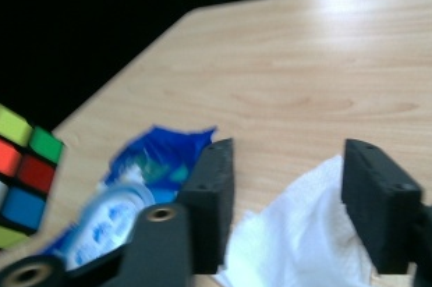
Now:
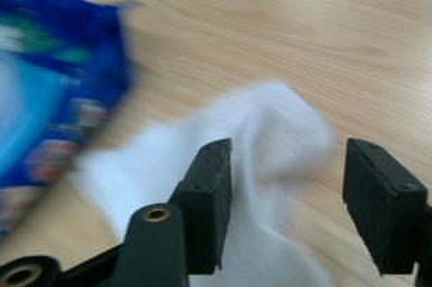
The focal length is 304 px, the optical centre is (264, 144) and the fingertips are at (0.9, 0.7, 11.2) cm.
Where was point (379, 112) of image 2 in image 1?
[426, 160]
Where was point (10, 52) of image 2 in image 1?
[144, 183]
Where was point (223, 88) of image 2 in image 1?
[294, 172]
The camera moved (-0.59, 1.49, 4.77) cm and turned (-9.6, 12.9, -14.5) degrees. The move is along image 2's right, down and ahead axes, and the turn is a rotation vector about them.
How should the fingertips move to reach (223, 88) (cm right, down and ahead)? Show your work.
In image 1: (294, 172)
Lens distortion: small
Without the rotation = (294, 172) rotated by (9.6, -12.9, 14.5) degrees = (224, 119)
Parallax in y = 119 - 88 = 31 px
Pixels from centre = 119 - 144 = -25 px
Depth = (focal length × move down - pixels from centre × move ahead) / parallax = (304 × 1.49 - (-25) × 4.77) / 31 = (452.96 - (-119.25)) / 31 = 572.21 / 31 = 18.5 cm
Right of the camera = (x - centre x) × depth / focal length = (223 - 264) × 18.5 / 304 = -2.5 cm
Down from the camera = (y - centre y) × depth / focal length = (88 - 144) × 18.5 / 304 = -3.4 cm
From the fingertips = (right, down, depth) - fingertips = (-2.5, -3.4, 18.5) - (0.9, 0.7, 11.2) = (-3.4, -4.1, 7.3) cm
Is that point where the fingertips would close? no
